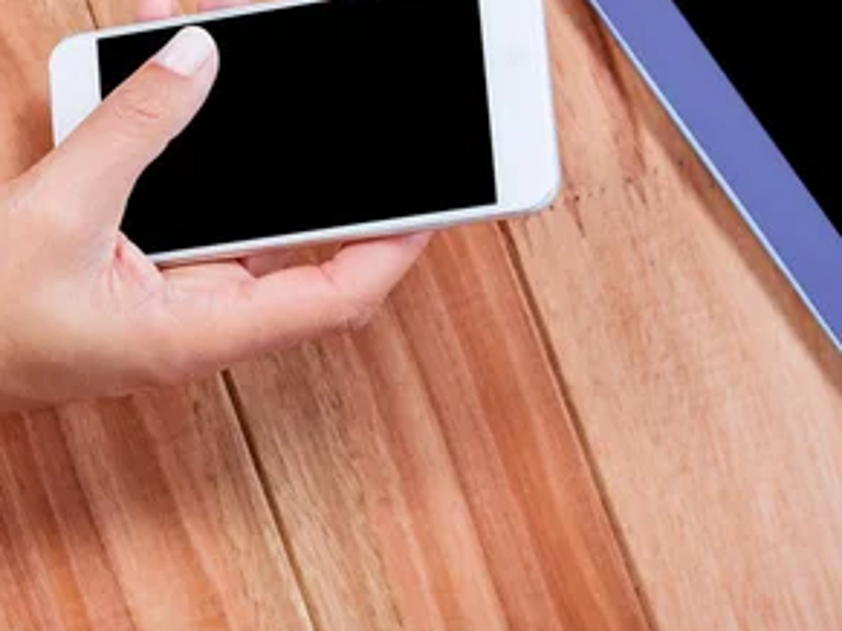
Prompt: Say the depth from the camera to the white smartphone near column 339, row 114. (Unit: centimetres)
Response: about 66.5 cm

